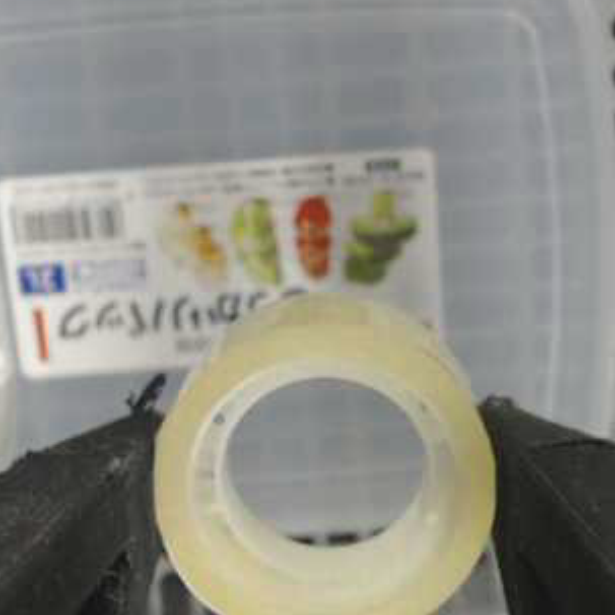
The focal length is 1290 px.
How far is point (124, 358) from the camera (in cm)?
34.8
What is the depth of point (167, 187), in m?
0.338
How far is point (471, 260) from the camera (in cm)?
34.3
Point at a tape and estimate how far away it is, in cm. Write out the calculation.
Location: (299, 593)
Edge pixels: (159, 526), (478, 420)
Size in the image = √((478 - 159)² + (526 - 420)²) = 336 px
Physical size ≈ 4.1 cm
Distance from the camera = focal length × physical size / size in the image = 1290 × 4.1 / 336 = 15.7 cm
